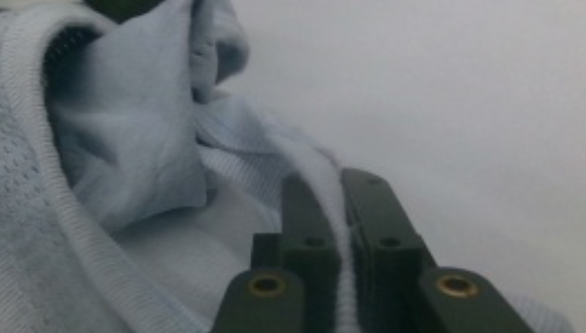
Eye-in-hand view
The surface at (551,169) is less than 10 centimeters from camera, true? No.
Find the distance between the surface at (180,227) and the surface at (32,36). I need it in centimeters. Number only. 7.5
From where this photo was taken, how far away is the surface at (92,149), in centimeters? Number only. 15.2
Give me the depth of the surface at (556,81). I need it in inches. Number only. 8.2
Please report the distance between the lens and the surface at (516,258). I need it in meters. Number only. 0.158
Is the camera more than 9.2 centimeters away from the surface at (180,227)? Yes.
